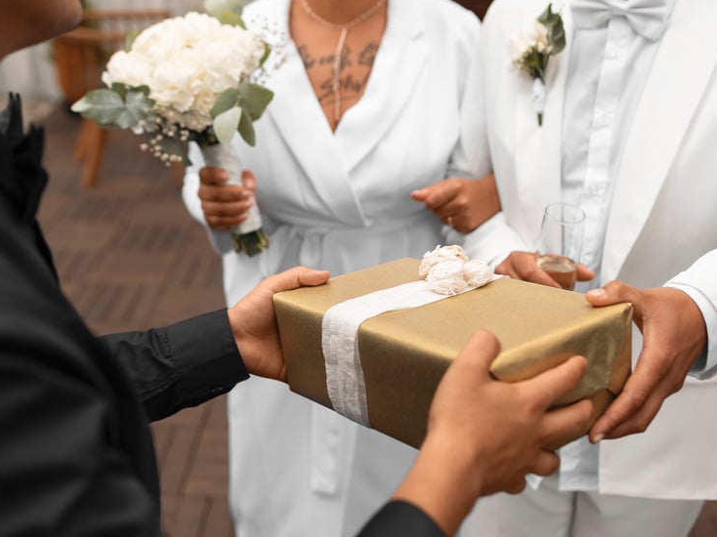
**Question:** will need to grip the champagne flute, how wide is it
(in metres) Return JSON.
**Answer:** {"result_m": 0.05}

**Question:** Is the bouquet stem wrap more than 0.12 metres in width? Return JSON.
**Answer:** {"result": false}

**Question:** Quick question, how long is the gold wrapped gift box near column 444, row 334 (metres)? Return JSON.
**Answer:** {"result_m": 0.32}

**Question:** Figure out the length of the bouquet stem wrap. (in metres) Return JSON.
**Answer:** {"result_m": 0.16}

**Question:** Of the bouquet stem wrap and the champagne flute, which one is farther from the camera? Return JSON.
**Answer:** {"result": "bouquet stem wrap"}

**Question:** Distance of the wooden chair from the lens (metres)? Return JSON.
**Answer:** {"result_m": 4.32}

**Question:** How far is the gold wrapped gift box near column 444, row 334 from where the picture was taken (metres)? Return JSON.
**Answer:** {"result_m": 1.07}

